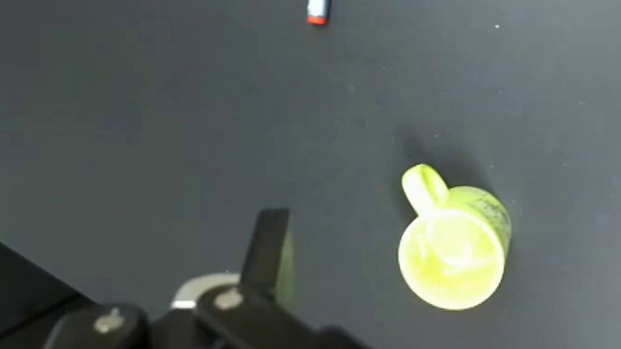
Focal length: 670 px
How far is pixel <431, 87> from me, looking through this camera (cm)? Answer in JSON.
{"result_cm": 63.2}
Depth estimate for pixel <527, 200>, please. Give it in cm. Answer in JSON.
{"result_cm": 62.1}
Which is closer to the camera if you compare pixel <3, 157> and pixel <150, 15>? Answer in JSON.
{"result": "pixel <150, 15>"}
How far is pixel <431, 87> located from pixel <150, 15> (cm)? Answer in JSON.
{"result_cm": 31.2}
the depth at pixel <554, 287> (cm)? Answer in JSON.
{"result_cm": 63.0}
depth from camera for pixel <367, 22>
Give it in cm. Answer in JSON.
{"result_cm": 64.0}
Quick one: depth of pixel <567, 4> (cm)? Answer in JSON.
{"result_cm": 57.2}
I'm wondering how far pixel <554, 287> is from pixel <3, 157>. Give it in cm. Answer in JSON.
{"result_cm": 65.8}
